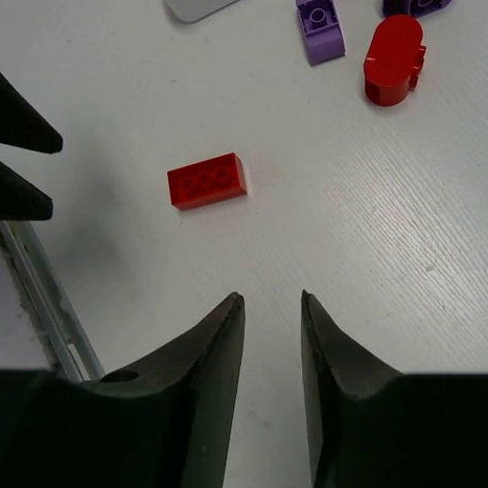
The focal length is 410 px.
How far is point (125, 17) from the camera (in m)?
0.426
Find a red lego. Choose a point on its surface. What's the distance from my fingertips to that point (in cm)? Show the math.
Where the fingertips would meet: pixel (272, 302), depth ≈ 14.9 cm
Red lego: pixel (209, 182), depth ≈ 35.3 cm
Ahead = object depth − fingertip depth = 35.3 − 14.9 = 20.4 cm
Right of the fingertips ≈ -6.3 cm
Down from the fingertips ≈ -8.1 cm
Distance = √(ahead² + right² + down²) = √(20.4² + (-6.3)² + (-8.1)²) = 22.8 cm
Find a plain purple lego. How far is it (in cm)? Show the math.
Pixel: (318, 18)
Edge pixels: (303, 33), (339, 24)
Apparent span = √((339 − 303)² + (33 − 24)²) = 37 px
True span ≈ 3.2 cm
Distance from the camera = focal length × true span ÷ apparent span = 410 × 3.2 ÷ 37 = 35.5 cm
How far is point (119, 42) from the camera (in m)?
0.423
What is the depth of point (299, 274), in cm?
34.4
